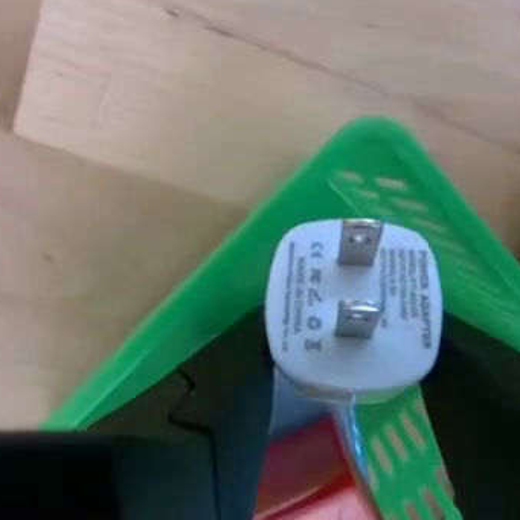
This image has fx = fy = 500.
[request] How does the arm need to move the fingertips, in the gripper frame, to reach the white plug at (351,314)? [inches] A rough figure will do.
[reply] 0 in to the left, 1 in up and 1 in back to get there.
